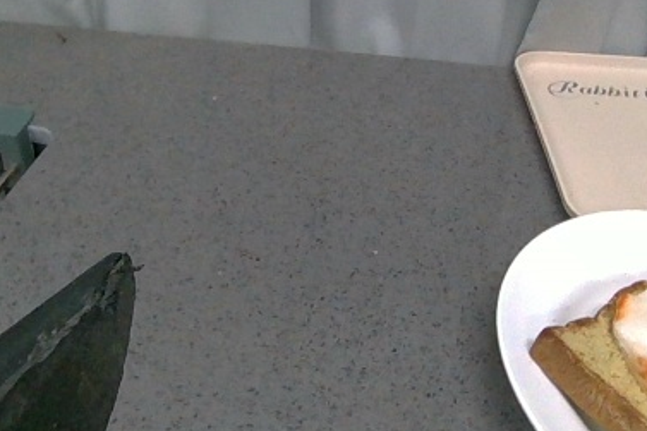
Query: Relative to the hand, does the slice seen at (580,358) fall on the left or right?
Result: Right
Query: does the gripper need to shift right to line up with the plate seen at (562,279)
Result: Yes
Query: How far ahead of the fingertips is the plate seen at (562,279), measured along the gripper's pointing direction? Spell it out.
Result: Twenty-three centimetres
